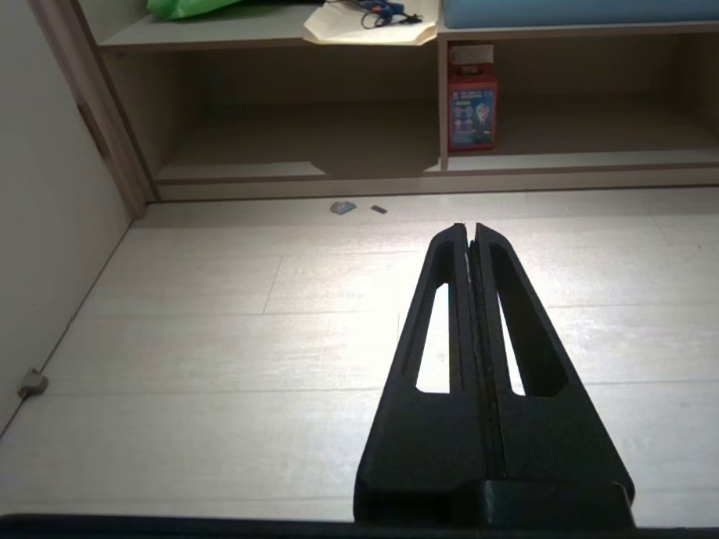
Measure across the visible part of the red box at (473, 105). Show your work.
Actual size ≈ 22.1 cm
Edge pixels: (473, 65), (473, 149)
Apparent size = 149 − 65 = 84 px
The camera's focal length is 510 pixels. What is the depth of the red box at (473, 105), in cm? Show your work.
Distance from the camera = focal length × actual size / apparent size = 510 × 22.1 / 84 = 134.2 cm
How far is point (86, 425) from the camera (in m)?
0.866
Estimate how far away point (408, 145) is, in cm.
144.9
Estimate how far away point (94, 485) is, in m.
0.784
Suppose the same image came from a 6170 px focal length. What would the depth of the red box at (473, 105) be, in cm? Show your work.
Distance from the camera = focal length × actual size / apparent size = 6170 × 22.1 / 84 = 1623.3 cm
